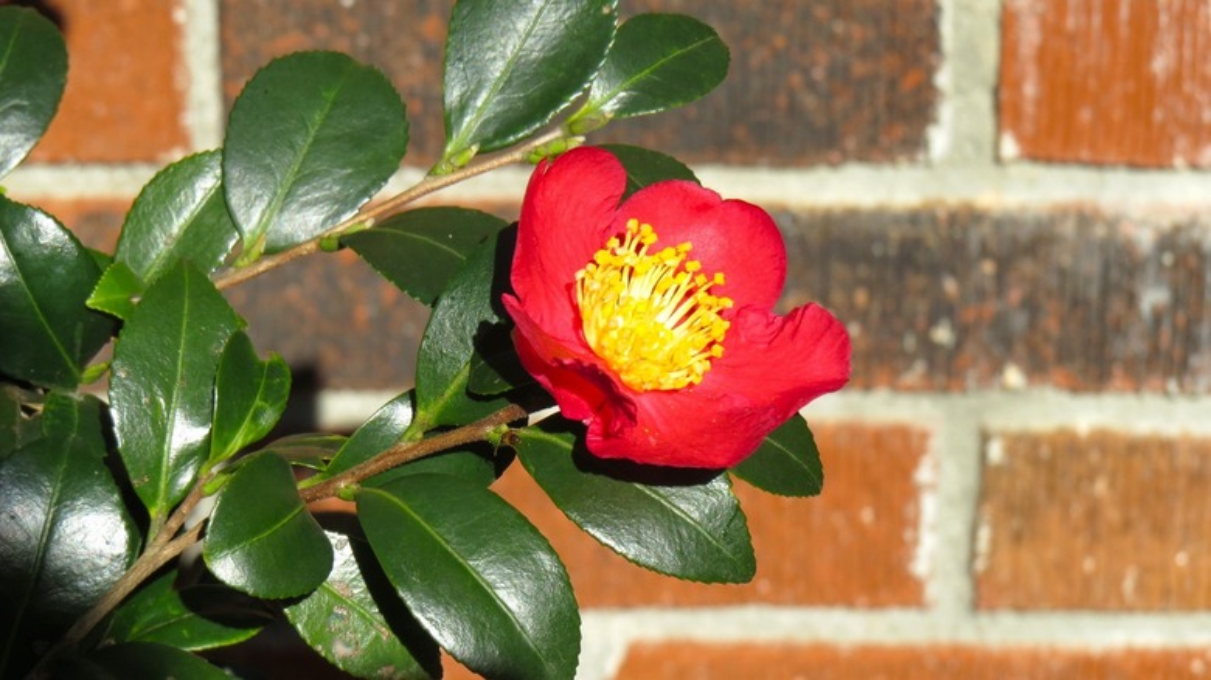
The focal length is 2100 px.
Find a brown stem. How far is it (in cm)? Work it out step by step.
Pixel: (388, 208)
Opposite edges: (215, 283), (562, 131)
Span in the image = √((562 - 215)² + (283 - 131)²) = 379 px
True span ≈ 7.5 cm
Depth = focal length × true span / span in the image = 2100 × 7.5 / 379 = 41.6 cm
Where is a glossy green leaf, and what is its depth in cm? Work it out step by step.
Pixel: (168, 384)
Opposite edges: (152, 514), (187, 263)
Span in the image = √((187 - 152)² + (514 - 263)²) = 253 px
True span ≈ 4.6 cm
Depth = focal length × true span / span in the image = 2100 × 4.6 / 253 = 38.2 cm
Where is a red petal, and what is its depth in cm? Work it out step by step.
Pixel: (736, 393)
Opposite edges: (600, 455), (842, 331)
Span in the image = √((842 - 600)² + (455 - 331)²) = 272 px
True span ≈ 4.9 cm
Depth = focal length × true span / span in the image = 2100 × 4.9 / 272 = 37.8 cm
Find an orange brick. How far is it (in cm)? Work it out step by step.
Pixel: (783, 533)
Opposite edges: (565, 561), (916, 514)
Span in the image = √((916 - 565)² + (561 - 514)²) = 354 px
True span ≈ 11.5 cm
Depth = focal length × true span / span in the image = 2100 × 11.5 / 354 = 68.2 cm
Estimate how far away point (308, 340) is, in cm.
66.2
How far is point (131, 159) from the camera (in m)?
0.655
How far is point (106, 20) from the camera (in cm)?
64.4
